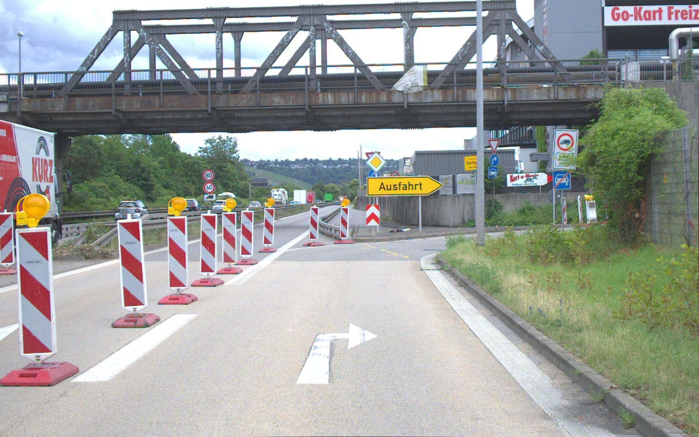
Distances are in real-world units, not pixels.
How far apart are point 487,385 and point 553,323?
3735 mm

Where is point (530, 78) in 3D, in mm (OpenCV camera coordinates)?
(10010, -7383, 68166)

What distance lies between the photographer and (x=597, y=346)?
452 inches

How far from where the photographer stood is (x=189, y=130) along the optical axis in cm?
7209

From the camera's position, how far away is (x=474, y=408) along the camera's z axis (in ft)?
30.4

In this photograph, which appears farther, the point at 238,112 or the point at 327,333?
the point at 238,112

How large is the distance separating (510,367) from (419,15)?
2169 inches

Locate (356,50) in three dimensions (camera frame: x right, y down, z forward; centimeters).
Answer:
(52, -855, 6572)

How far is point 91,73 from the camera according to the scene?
67.2 meters

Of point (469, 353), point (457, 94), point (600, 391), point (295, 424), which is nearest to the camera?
point (295, 424)

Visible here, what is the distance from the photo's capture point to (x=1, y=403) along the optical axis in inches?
368

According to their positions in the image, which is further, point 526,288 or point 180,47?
point 180,47

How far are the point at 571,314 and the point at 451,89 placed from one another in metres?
49.6

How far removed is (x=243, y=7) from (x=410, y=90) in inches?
409

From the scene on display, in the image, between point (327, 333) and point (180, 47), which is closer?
point (327, 333)

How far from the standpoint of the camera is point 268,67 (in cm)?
6347

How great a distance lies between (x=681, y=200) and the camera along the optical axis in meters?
24.8

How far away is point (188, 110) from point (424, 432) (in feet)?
192

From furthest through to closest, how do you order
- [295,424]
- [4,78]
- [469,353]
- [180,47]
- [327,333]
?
1. [180,47]
2. [4,78]
3. [327,333]
4. [469,353]
5. [295,424]

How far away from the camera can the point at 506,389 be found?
33.3ft

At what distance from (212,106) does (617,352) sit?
56121mm

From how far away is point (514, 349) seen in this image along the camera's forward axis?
42.4 ft

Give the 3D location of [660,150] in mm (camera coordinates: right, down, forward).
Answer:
(6373, -1290, 25333)
